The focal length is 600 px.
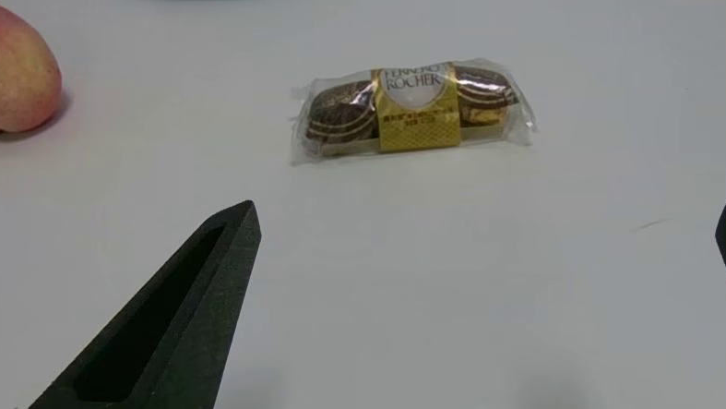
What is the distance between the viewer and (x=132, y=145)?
0.35m

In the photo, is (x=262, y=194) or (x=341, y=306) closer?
(x=341, y=306)

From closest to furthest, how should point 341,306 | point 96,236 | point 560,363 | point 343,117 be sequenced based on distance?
point 560,363
point 341,306
point 96,236
point 343,117

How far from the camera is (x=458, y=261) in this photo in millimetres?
257

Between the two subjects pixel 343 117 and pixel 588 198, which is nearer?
pixel 588 198

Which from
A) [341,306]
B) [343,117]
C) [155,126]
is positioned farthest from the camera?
[155,126]

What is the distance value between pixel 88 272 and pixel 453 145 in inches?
7.25

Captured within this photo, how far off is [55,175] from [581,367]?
0.28 meters

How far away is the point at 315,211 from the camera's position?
11.47 inches

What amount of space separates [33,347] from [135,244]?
0.199 feet

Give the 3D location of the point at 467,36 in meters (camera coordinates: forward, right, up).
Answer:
(0.421, 0.074, 0.117)

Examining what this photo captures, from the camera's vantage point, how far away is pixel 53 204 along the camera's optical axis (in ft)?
1.03

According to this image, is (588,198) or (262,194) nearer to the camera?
(588,198)

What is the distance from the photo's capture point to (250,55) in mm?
423

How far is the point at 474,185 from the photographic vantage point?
29.6 cm

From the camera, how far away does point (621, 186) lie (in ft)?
0.93

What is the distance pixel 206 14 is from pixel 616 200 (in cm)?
34.6

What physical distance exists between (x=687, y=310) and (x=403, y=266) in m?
0.12

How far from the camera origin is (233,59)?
0.42 meters

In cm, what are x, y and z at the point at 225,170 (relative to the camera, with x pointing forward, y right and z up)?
(32.5, -7.0, 1.7)

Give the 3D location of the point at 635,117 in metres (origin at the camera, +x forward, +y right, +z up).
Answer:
(0.328, 0.155, 0.050)

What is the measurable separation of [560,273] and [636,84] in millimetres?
174

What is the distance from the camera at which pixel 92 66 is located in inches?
16.92
